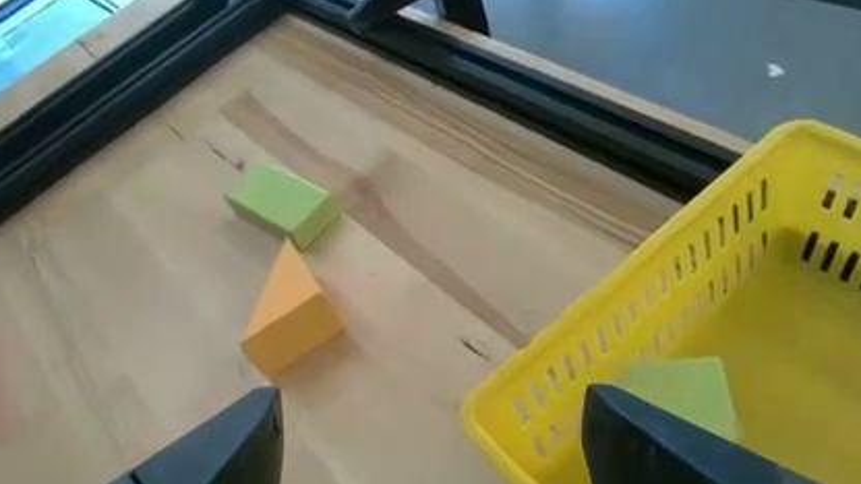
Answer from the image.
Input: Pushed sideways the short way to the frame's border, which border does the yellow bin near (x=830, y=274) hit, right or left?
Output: Right.
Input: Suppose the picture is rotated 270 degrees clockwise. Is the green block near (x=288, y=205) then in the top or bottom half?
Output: Bottom.
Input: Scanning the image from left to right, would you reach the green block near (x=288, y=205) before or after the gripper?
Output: Before.
